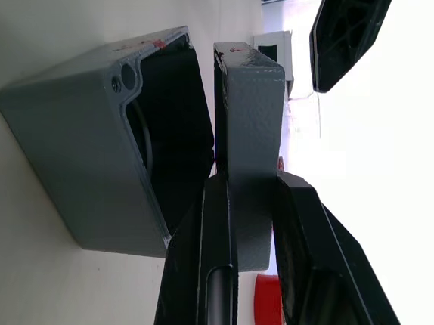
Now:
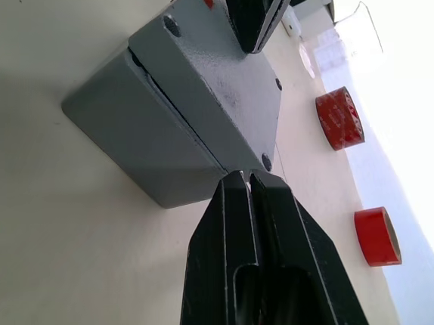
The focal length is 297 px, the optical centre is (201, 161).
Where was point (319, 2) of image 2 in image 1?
hidden
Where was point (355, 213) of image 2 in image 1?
[258, 275]
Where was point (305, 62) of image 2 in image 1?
hidden
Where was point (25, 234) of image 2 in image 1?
out of view
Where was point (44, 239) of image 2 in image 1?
out of view
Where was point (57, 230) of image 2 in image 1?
out of view
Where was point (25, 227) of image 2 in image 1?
out of view
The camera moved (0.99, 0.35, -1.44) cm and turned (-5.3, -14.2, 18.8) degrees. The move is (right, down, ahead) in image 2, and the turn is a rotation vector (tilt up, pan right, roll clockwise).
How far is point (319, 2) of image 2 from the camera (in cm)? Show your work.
Same point in image 1: hidden, so can't triangulate
Estimated depth ≈ 51.9 cm
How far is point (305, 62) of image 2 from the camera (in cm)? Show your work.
Same point in image 1: hidden, so can't triangulate
Estimated depth ≈ 54.3 cm
